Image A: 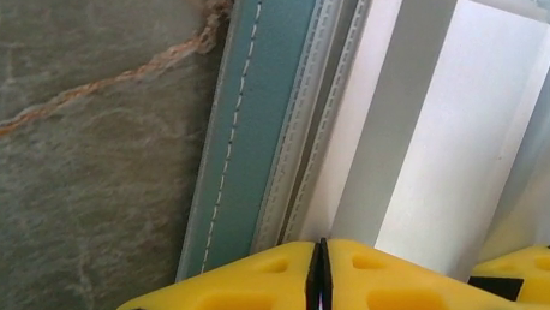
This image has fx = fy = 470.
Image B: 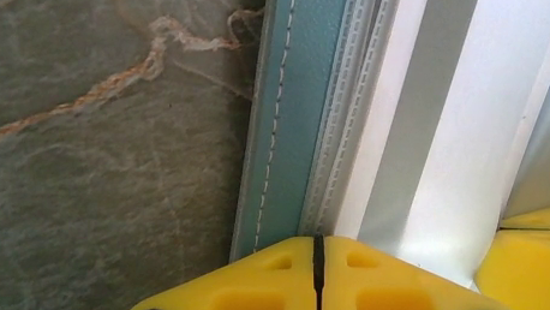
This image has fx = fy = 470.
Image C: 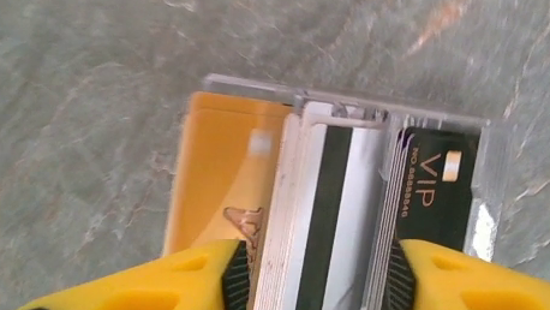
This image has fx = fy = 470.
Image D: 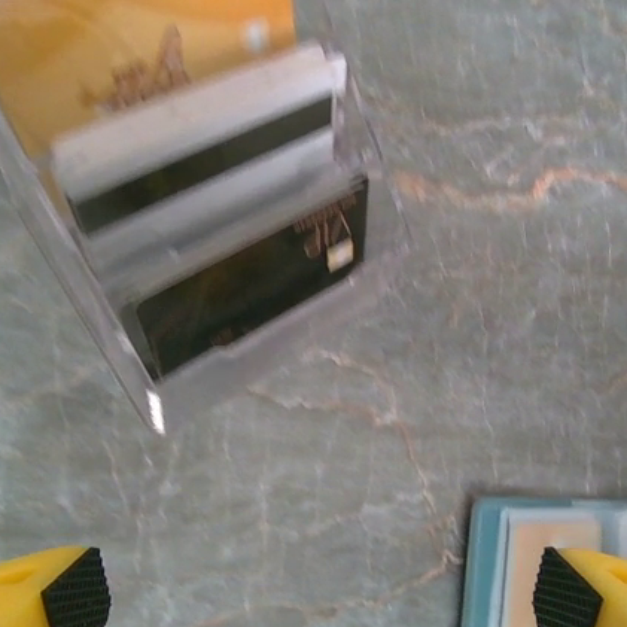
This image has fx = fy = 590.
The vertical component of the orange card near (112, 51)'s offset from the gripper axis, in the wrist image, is 7.8 cm up.
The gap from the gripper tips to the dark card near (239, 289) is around 10.7 cm.
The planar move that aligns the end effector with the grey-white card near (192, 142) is 3.6 cm to the left and 5.6 cm up.
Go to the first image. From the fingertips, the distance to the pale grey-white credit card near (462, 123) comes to 4.2 cm.
